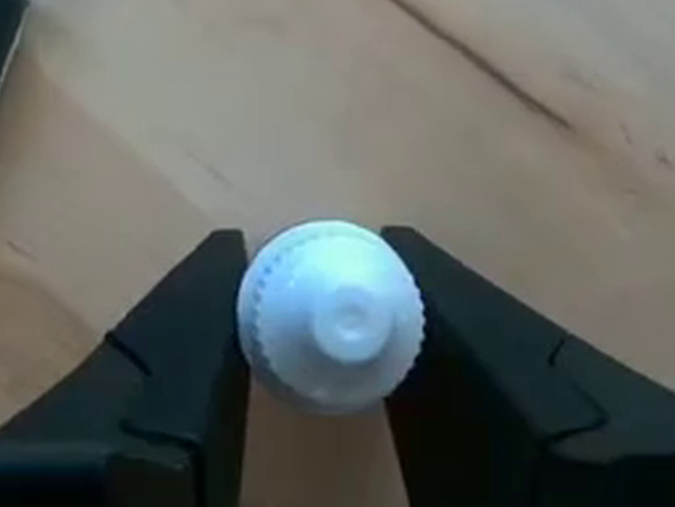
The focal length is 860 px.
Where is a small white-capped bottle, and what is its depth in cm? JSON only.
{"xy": [329, 308], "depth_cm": 7.7}
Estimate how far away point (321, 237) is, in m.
0.08
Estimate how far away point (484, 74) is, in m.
0.11
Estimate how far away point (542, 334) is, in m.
0.07
